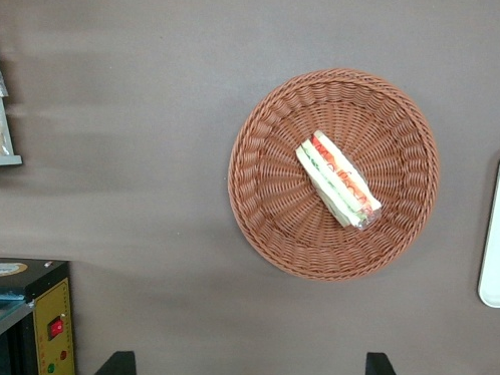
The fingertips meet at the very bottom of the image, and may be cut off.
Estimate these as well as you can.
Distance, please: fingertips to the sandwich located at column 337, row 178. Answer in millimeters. 371 millimeters
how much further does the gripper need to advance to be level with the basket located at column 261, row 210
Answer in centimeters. 42.9 centimeters
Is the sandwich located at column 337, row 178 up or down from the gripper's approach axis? up
